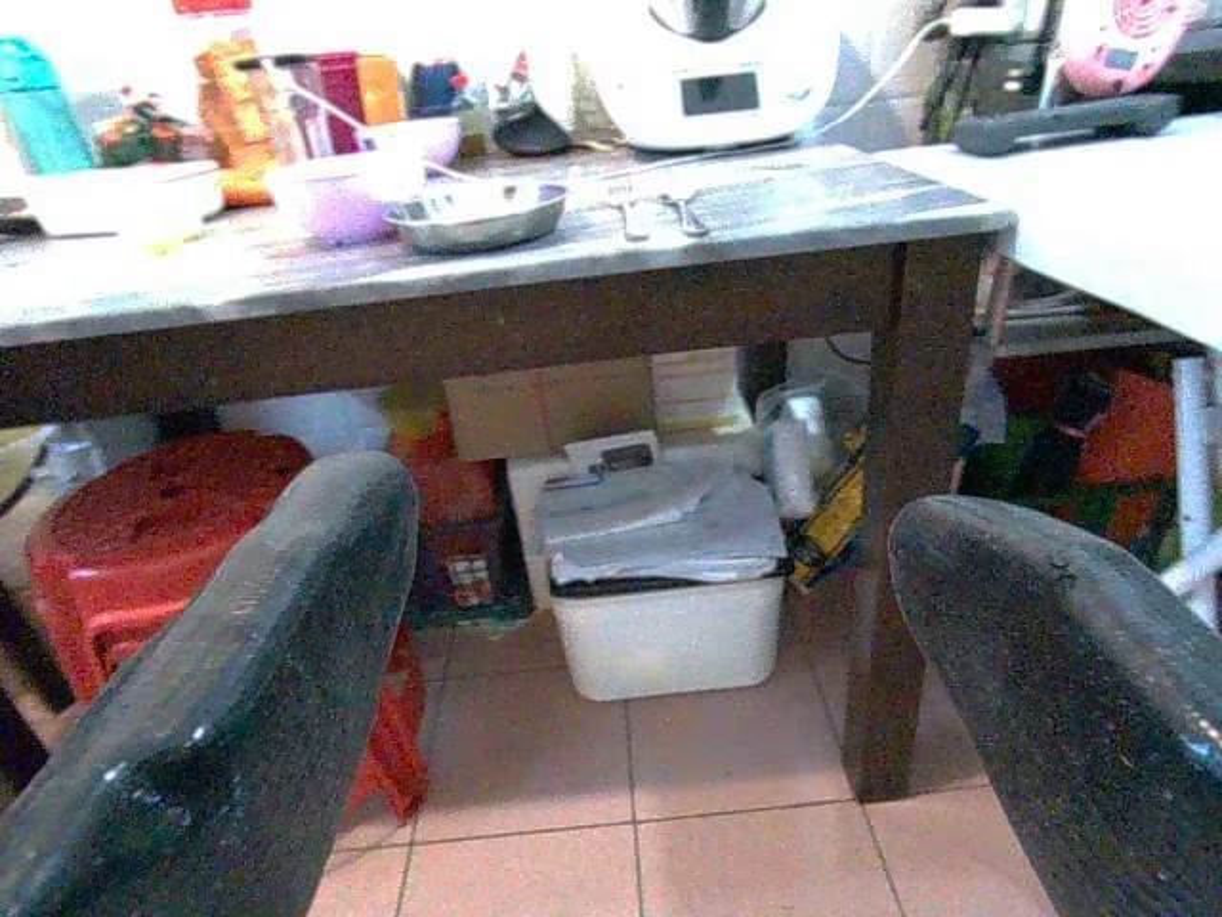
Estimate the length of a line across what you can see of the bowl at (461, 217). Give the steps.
Actual size ≈ 13.1 cm
Opposite edges: (394, 224), (562, 207)
Size in the image = √((562 − 394)² + (224 − 207)²) = 169 px
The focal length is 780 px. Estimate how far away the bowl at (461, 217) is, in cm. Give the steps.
Distance from the camera = focal length × actual size / size in the image = 780 × 13.1 / 169 = 60.5 cm
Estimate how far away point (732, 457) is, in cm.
118.9
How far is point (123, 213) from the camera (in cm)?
76.0
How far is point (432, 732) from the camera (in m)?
1.144
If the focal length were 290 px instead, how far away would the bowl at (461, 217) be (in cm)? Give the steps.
Distance from the camera = focal length × actual size / size in the image = 290 × 13.1 / 169 = 22.5 cm
